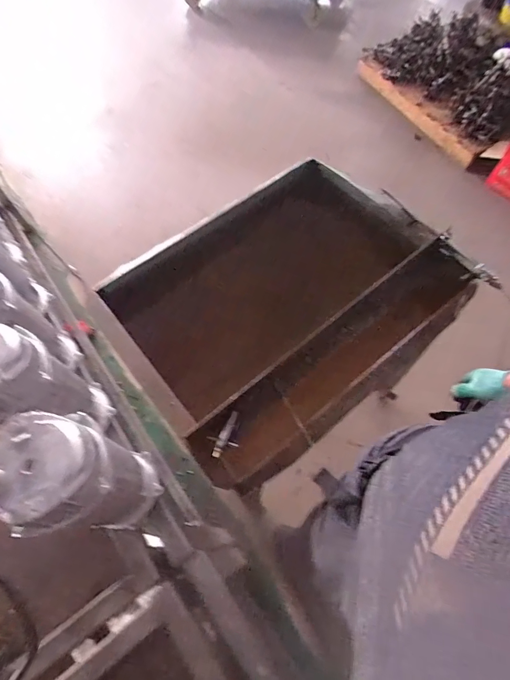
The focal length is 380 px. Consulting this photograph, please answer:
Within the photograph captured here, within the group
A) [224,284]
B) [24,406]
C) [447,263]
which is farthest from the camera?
[224,284]

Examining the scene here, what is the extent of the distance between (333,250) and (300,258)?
9.6 cm

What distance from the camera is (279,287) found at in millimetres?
1177

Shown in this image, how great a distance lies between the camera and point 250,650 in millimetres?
593

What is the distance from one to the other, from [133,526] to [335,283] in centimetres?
83.6

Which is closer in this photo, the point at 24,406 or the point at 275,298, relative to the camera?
the point at 24,406

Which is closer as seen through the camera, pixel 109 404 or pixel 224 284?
pixel 109 404

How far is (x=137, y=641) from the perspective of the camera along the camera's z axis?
600mm

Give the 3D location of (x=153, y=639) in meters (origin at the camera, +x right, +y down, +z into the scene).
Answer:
(-0.158, 0.469, 0.602)

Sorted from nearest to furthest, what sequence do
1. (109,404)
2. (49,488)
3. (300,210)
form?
1. (49,488)
2. (109,404)
3. (300,210)

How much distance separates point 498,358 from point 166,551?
1.371 m

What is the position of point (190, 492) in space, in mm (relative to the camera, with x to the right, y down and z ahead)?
(-215, 511, 1286)

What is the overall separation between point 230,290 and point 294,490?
0.740 meters

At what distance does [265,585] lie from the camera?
1195 millimetres

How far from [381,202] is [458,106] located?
1.681 m

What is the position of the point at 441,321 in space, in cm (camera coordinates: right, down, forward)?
(40.3, -3.9, 83.3)

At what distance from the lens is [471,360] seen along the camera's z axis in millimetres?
1476

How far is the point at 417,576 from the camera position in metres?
0.262

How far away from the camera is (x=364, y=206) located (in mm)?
1011

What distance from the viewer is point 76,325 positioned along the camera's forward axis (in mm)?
1608

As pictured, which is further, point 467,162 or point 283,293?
point 467,162

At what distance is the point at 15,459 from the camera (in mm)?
433

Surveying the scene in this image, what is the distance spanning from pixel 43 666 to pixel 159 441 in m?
0.926
